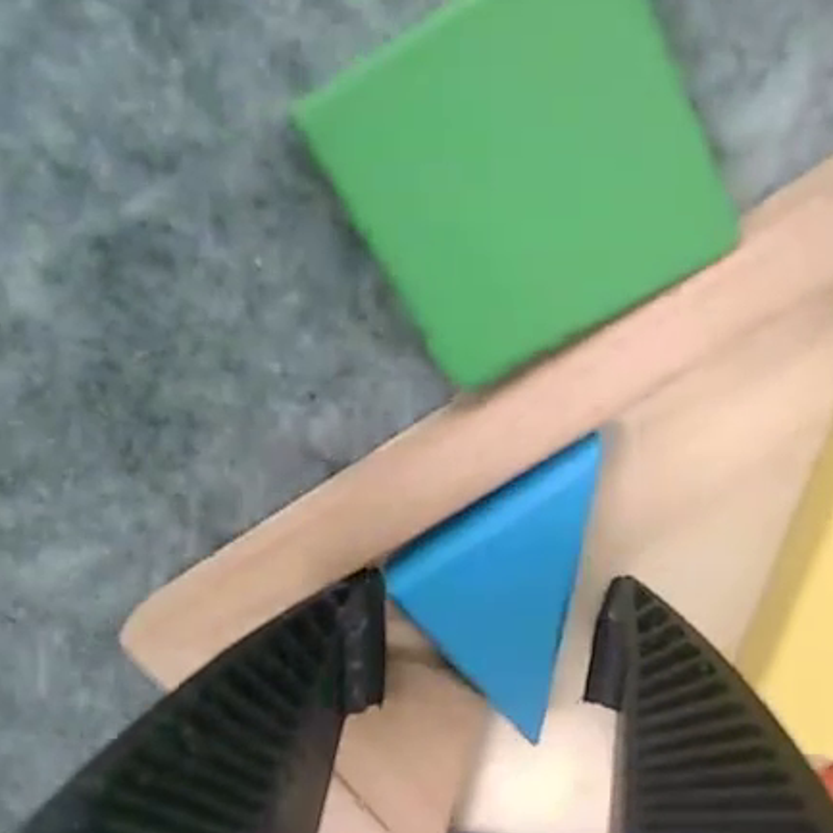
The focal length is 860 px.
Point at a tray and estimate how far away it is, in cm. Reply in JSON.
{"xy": [314, 551], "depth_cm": 11.9}
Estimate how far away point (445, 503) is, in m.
0.115
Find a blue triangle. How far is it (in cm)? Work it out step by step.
Pixel: (508, 587)
Edges: (402, 550), (573, 590)
Size in the image = √((573 - 402)² + (590 - 550)²) = 176 px
Physical size ≈ 2.4 cm
Distance from the camera = focal length · physical size / size in the image = 860 · 2.4 / 176 = 11.7 cm
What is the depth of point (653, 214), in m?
0.097
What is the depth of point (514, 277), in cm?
10.0
